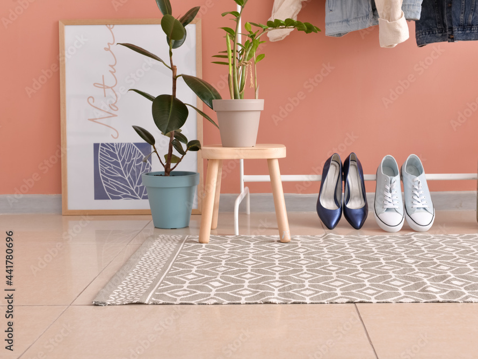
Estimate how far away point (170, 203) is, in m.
1.92
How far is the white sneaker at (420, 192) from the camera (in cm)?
188.3
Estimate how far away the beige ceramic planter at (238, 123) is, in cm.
166.6
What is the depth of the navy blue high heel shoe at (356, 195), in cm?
199.1
